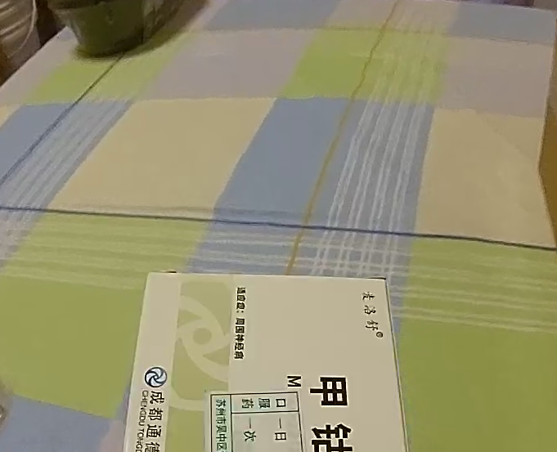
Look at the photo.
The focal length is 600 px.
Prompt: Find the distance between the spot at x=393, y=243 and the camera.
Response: about 39.8 centimeters

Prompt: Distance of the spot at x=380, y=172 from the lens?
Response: about 45.8 centimeters

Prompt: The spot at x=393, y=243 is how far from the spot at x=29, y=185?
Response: about 31.4 centimeters

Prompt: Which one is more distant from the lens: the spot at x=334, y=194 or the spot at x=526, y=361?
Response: the spot at x=334, y=194

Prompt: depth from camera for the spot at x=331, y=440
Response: about 12.7 centimeters

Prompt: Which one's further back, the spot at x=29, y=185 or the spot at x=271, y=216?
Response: the spot at x=29, y=185

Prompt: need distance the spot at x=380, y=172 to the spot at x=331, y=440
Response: about 34.8 centimeters

